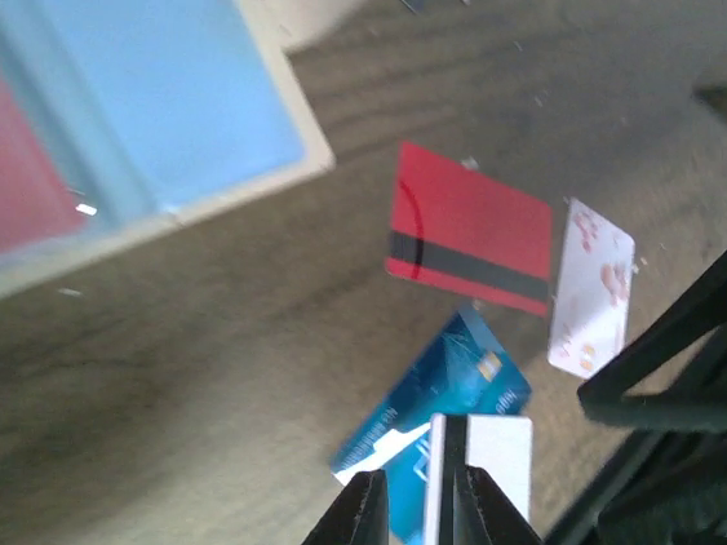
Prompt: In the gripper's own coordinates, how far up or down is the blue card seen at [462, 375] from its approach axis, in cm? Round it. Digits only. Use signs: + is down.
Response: 4

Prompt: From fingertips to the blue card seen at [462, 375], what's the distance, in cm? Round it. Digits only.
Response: 11

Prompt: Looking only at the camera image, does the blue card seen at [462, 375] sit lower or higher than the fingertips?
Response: higher

